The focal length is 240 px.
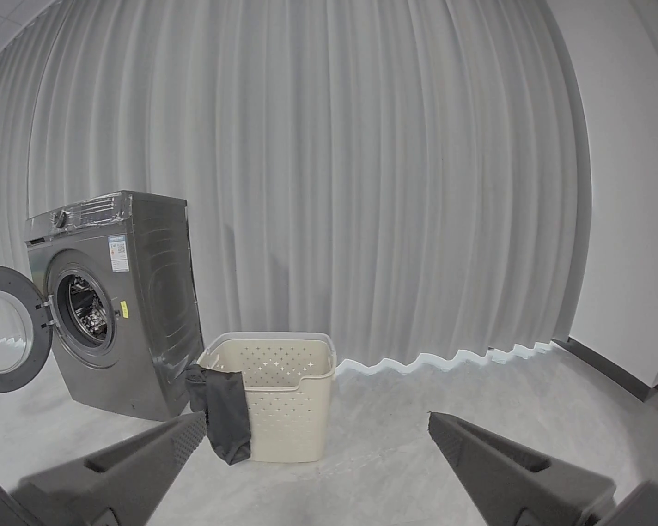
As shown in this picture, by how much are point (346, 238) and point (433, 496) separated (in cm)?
96.7

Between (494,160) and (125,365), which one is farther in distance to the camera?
(494,160)

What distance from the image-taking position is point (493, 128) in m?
0.95

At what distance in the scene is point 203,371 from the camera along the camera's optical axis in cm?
51.6

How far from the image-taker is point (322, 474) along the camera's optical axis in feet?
1.80

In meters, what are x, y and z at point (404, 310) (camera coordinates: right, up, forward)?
(0.357, -0.217, 1.088)

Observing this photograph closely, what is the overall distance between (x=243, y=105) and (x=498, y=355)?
185.0 centimetres

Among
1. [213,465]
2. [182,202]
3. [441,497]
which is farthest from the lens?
[182,202]

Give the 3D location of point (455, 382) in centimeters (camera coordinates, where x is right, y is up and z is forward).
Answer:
(62.5, -56.1, 100.2)

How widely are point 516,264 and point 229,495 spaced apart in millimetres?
1541

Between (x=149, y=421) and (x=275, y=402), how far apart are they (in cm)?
63.8

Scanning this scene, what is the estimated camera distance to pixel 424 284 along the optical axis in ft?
3.46

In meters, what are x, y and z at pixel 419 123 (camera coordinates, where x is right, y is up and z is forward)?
(0.393, 0.610, 0.946)

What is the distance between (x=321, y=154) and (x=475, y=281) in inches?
36.05

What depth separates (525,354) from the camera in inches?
46.39

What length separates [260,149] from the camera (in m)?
0.99

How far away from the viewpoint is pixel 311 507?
0.44 meters

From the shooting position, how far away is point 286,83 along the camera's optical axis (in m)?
0.88

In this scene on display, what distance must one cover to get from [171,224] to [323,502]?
1.07 metres

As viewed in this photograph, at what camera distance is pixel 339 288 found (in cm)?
103.8

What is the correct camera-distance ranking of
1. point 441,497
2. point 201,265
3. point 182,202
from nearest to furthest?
point 441,497 < point 182,202 < point 201,265

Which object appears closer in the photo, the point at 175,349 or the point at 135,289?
the point at 135,289

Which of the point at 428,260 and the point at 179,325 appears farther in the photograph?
the point at 428,260
